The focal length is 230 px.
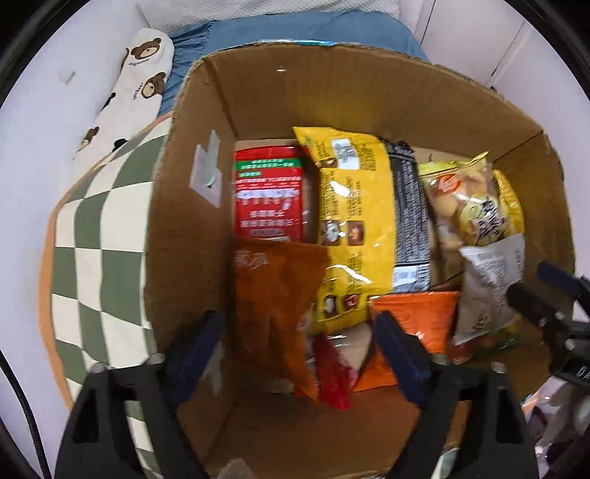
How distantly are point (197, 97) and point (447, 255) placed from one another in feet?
0.804

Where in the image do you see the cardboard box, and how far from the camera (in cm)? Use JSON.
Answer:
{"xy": [192, 228], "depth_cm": 12.1}

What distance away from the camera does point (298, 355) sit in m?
0.140

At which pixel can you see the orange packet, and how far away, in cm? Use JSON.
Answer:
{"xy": [274, 294], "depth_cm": 14.5}

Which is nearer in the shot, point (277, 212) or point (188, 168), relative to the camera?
point (188, 168)

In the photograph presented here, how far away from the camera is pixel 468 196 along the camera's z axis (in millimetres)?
155

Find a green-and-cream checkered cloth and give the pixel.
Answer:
(99,228)

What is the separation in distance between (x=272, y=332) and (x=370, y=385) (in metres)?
0.107

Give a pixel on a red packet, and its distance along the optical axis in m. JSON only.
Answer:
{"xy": [269, 199], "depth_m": 0.179}

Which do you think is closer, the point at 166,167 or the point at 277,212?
the point at 166,167

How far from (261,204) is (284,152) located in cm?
5.1

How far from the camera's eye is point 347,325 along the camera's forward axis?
0.555 ft

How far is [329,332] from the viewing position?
16.4 cm

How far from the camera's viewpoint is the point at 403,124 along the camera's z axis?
0.161 meters

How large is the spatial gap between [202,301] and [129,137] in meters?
0.886

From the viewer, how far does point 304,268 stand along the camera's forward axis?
14.0 centimetres

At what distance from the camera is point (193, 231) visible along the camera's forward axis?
12.2cm

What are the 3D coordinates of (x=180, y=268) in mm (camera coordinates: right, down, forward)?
(-60, 8, 107)

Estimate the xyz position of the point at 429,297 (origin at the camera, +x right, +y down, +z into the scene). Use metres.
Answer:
(0.110, 0.037, 0.158)

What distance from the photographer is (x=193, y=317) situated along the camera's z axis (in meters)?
0.116

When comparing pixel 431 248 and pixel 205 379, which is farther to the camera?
pixel 431 248

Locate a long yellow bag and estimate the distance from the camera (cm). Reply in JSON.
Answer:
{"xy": [353, 220], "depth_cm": 15.2}
